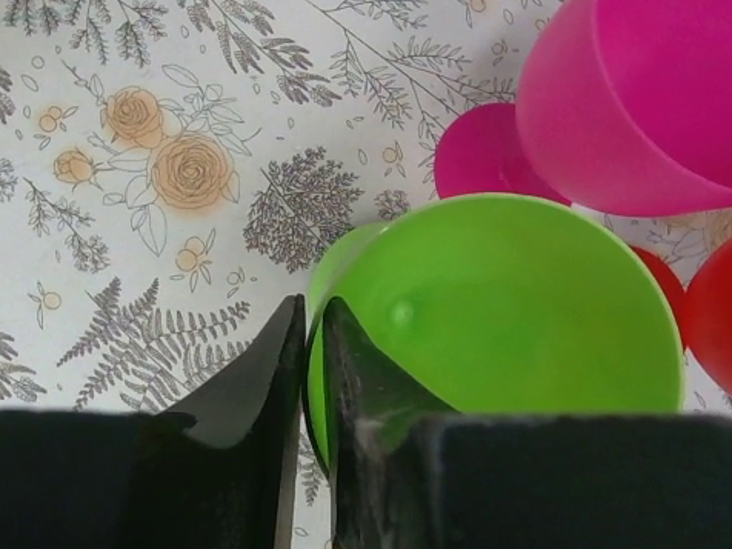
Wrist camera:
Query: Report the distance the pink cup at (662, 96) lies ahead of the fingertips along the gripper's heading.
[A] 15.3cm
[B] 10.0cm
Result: [B] 10.0cm
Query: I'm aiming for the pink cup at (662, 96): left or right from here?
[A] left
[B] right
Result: [B] right
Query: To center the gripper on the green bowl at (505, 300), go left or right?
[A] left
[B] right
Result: [B] right
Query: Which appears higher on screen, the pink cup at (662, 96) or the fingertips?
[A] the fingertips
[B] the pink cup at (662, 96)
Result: [B] the pink cup at (662, 96)
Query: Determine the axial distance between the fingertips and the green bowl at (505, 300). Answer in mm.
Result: 9mm.
